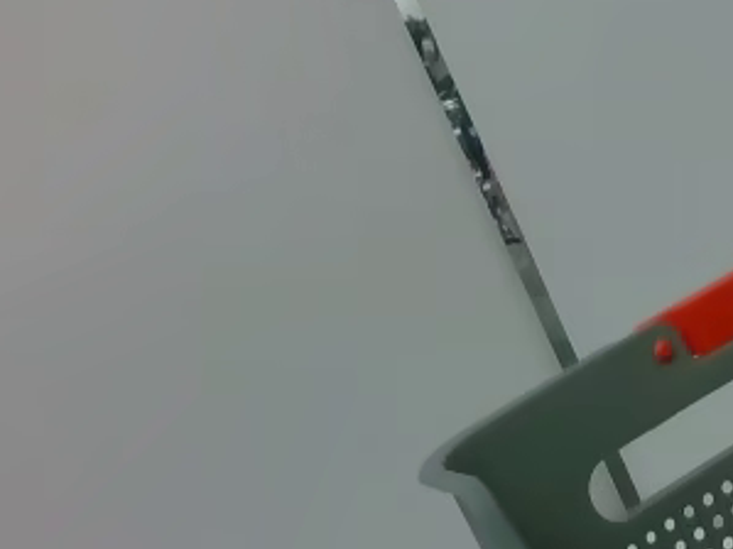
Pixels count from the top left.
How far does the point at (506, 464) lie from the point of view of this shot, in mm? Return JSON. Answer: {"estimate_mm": 558}
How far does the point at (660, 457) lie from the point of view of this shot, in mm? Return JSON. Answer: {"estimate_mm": 958}
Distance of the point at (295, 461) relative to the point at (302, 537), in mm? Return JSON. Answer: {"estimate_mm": 49}
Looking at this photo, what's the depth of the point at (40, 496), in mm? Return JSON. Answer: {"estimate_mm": 897}
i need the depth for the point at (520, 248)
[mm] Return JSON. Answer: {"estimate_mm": 983}
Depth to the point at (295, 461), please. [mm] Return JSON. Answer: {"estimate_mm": 937}
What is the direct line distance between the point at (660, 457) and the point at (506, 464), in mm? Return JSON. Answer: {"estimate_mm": 427}
